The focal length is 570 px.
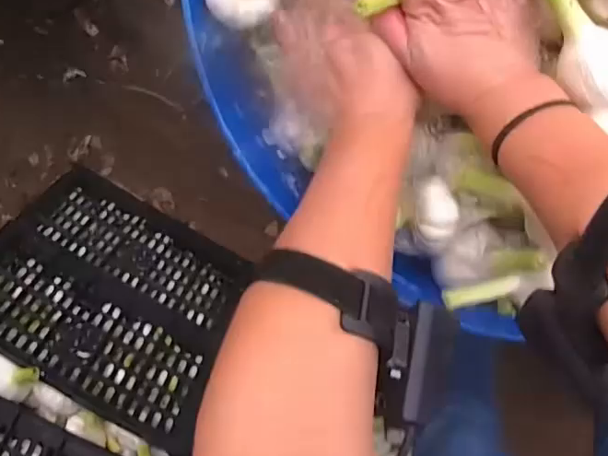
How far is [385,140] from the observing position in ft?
1.10

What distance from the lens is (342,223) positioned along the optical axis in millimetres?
293

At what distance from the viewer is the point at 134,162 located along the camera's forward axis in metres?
1.05

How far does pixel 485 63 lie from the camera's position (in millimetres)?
315

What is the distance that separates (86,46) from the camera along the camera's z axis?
937mm

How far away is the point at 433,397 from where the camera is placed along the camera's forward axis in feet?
0.94

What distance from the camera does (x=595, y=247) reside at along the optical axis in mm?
223

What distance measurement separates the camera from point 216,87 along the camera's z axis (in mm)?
373
